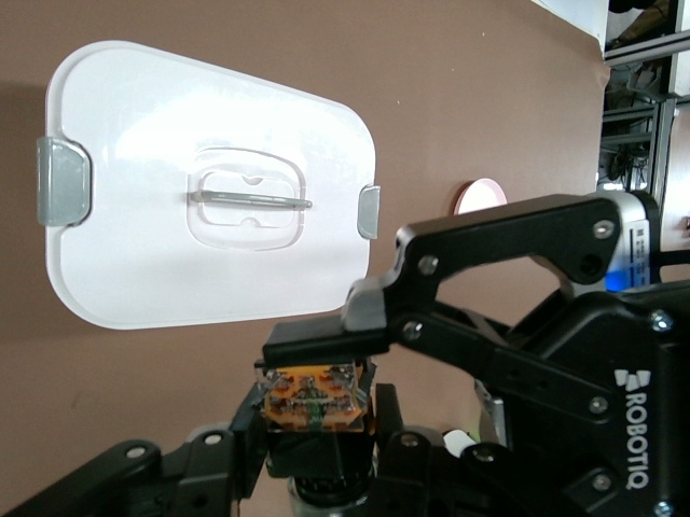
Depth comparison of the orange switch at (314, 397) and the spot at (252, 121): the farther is the spot at (252, 121).
